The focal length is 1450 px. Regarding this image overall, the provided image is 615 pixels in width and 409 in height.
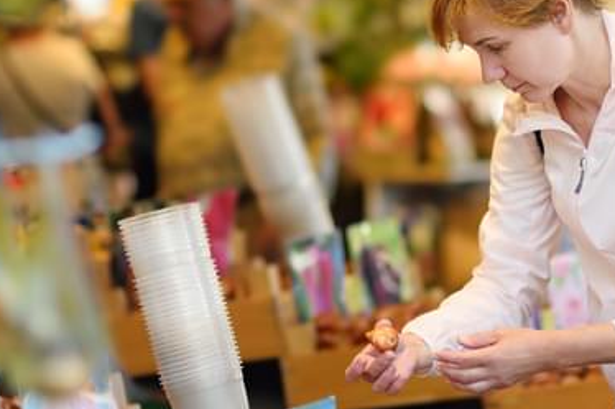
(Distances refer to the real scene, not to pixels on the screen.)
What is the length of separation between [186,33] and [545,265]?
9.54 ft

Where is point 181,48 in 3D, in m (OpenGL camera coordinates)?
(-0.42, 0.52, -4.86)

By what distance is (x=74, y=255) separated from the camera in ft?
11.6

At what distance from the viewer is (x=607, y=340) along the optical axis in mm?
1800

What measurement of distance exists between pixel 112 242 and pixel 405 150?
143 inches

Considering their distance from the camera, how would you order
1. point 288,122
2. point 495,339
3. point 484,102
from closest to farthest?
1. point 495,339
2. point 288,122
3. point 484,102

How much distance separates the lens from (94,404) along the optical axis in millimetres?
2376

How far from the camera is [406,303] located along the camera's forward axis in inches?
141

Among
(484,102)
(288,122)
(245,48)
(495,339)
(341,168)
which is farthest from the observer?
(484,102)

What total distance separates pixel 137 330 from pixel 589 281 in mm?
1859

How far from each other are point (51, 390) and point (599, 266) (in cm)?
90

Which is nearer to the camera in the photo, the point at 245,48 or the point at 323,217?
the point at 323,217

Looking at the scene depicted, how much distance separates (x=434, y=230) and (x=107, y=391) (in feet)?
16.5

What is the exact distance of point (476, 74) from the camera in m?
7.82

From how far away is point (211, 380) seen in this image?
2119 millimetres

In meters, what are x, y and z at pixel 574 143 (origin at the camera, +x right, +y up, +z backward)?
(0.36, 0.08, -1.93)

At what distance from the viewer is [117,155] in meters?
5.70

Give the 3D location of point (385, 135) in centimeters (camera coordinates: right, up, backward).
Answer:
(39, 34, -719)

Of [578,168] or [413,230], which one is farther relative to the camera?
[413,230]

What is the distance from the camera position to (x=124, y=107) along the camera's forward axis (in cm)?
572

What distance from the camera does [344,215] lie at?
5726 mm

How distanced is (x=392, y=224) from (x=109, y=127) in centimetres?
215

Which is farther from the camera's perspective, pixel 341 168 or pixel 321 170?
pixel 341 168
